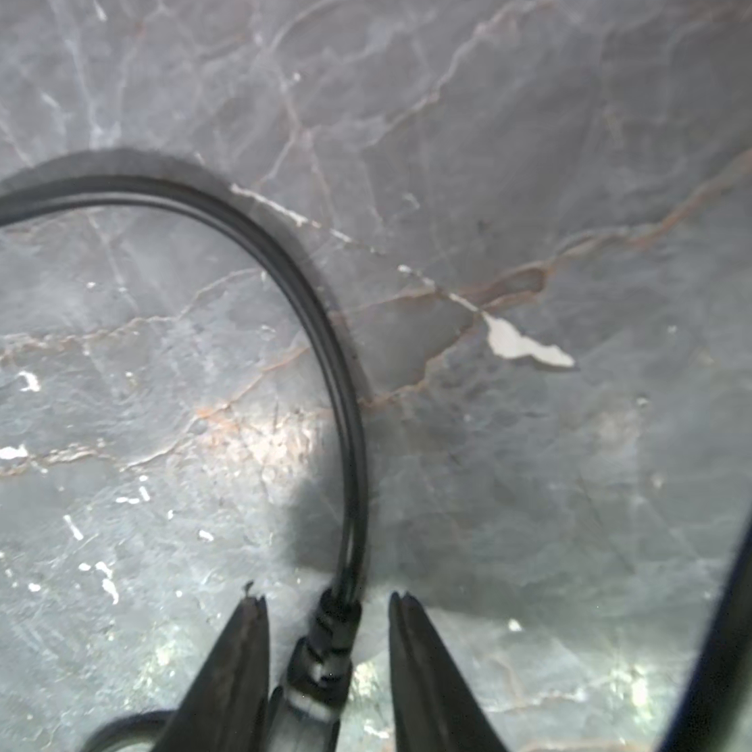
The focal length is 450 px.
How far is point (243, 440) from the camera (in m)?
0.099
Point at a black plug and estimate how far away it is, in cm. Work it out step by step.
Pixel: (309, 698)
Edge pixels: (284, 676), (348, 690)
Apparent size = sqrt((348 - 284)^2 + (690 - 676)^2) = 66 px
Actual size ≈ 1.5 cm
Distance from the camera = focal length * actual size / apparent size = 450 * 1.5 / 66 = 10.2 cm
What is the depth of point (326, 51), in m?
0.073
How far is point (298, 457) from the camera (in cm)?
9.8
